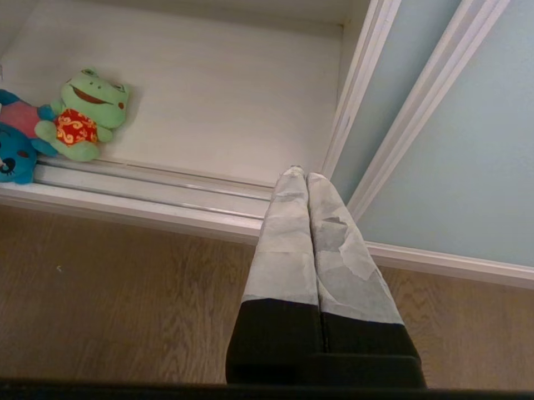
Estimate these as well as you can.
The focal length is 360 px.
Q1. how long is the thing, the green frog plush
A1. Around 7 in long.

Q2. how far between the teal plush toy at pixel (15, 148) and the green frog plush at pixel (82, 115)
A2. Straight line: 5 in.

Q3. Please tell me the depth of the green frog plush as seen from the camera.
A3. Roughly 28 in from the viewpoint.

